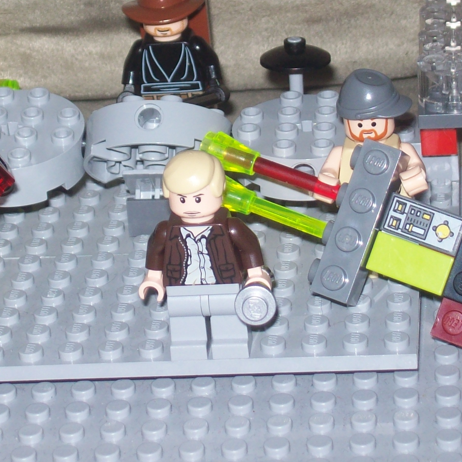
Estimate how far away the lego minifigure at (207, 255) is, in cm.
40.5
